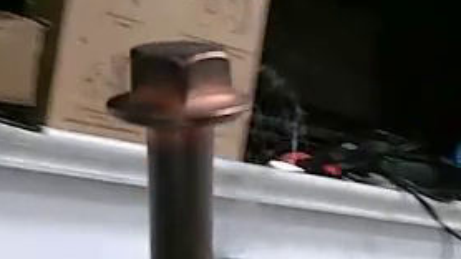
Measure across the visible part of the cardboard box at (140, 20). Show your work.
Physical size ~ 18.8 cm
Opposite edges: (39, 2), (261, 42)
Size in the image = sqrt((261 - 39)**2 + (42 - 2)**2) = 226 px
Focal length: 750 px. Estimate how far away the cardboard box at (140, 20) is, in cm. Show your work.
Depth = focal length * physical size / size in the image = 750 * 18.8 / 226 = 62.4 cm
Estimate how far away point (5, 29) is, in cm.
42.9
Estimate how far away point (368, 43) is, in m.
0.827
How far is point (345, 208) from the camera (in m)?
0.645
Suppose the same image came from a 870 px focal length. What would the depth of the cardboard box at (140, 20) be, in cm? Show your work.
Depth = focal length * physical size / size in the image = 870 * 18.8 / 226 = 72.4 cm
